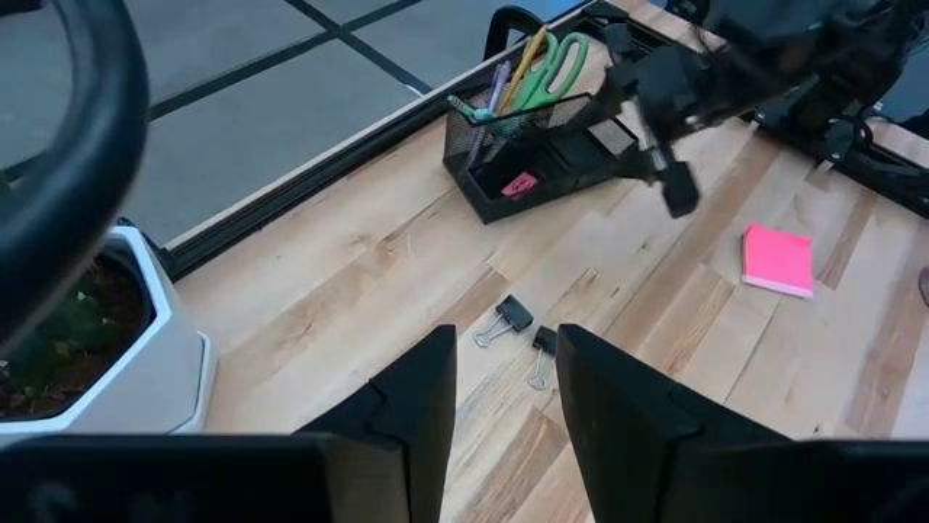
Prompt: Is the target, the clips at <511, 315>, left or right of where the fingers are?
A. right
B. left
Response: A

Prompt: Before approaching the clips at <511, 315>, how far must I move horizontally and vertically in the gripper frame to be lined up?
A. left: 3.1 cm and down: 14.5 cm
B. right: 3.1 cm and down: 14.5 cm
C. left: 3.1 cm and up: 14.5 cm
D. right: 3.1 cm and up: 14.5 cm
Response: B

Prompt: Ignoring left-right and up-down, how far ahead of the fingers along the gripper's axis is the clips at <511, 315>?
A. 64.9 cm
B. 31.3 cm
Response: B

